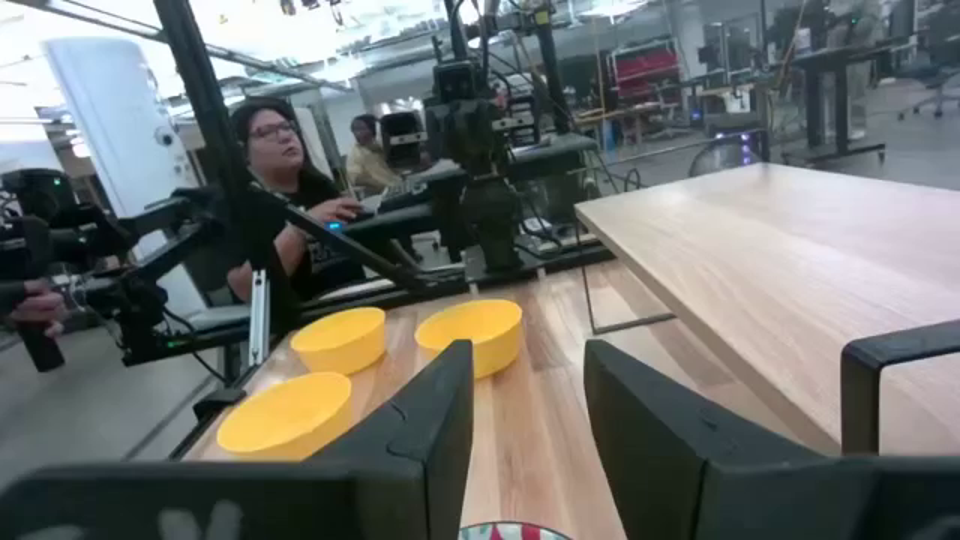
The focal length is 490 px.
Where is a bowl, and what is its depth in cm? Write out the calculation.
Location: (482, 321)
Edges: (416, 339), (521, 339)
Apparent span = 521 - 416 = 105 px
Real span ≈ 11.6 cm
Depth = focal length × real span / apparent span = 490 × 11.6 / 105 = 54.1 cm
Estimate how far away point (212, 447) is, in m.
0.491
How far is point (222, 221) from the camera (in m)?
0.821
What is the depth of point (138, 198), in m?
3.711
